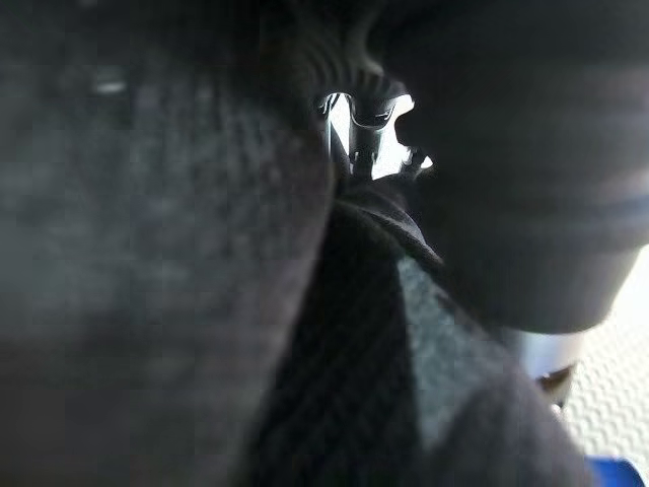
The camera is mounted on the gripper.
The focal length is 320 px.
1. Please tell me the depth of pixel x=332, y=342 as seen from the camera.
60 mm
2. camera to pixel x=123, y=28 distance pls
65 mm
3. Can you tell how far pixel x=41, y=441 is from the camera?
41 mm
